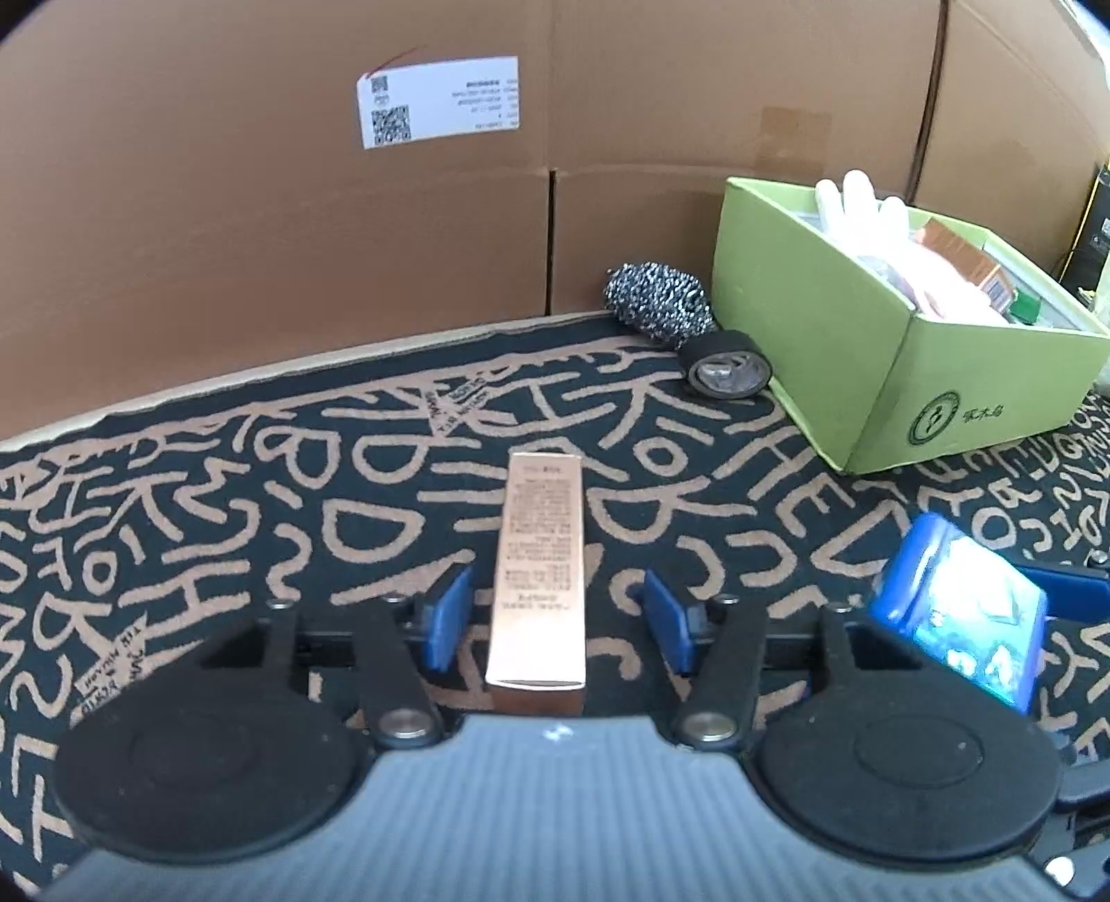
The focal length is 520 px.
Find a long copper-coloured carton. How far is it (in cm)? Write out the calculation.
Pixel: (540, 569)
Edges: (494, 572), (584, 572)
Size in the image = 584 - 494 = 90 px
Real size ≈ 2.4 cm
Depth = focal length * real size / size in the image = 520 * 2.4 / 90 = 13.9 cm
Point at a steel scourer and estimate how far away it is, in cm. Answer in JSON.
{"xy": [656, 302], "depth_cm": 27.2}
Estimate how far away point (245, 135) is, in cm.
18.1
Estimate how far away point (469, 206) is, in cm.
25.2
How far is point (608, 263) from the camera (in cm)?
30.5
